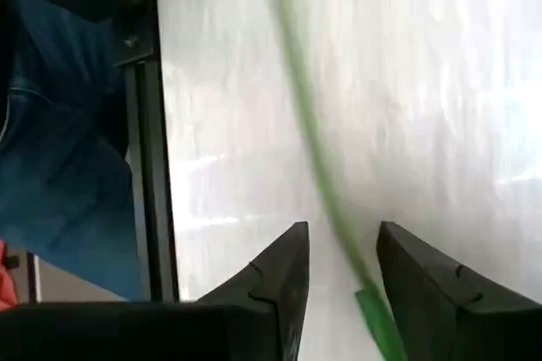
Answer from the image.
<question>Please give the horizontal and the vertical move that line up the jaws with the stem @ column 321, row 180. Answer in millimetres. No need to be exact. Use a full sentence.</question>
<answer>To face the stem @ column 321, row 180 head-on, the hand should translate 8 mm to the left and 16 mm up.</answer>
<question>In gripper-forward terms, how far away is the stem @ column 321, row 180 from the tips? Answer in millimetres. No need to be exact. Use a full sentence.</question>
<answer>Projected onto the approach axis, the distance from the fingertips to the stem @ column 321, row 180 comes to 9 mm.</answer>
